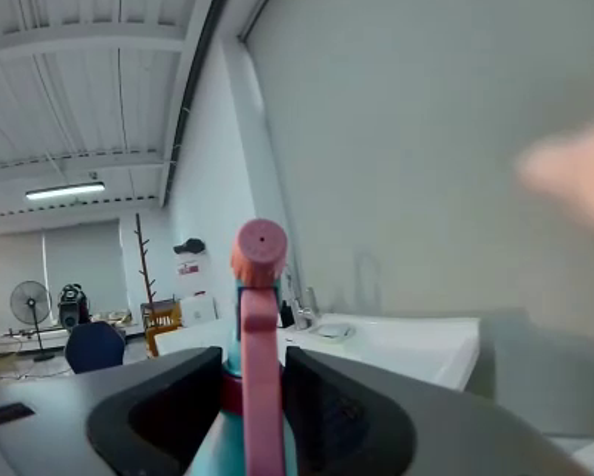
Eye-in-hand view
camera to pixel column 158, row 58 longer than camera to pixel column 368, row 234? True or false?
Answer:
True.
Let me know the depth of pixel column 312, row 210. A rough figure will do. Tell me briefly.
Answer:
Close to 38 inches.
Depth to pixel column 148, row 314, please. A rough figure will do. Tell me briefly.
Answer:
Around 134 inches.
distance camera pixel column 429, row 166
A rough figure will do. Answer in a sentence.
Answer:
I'd say 23 inches.
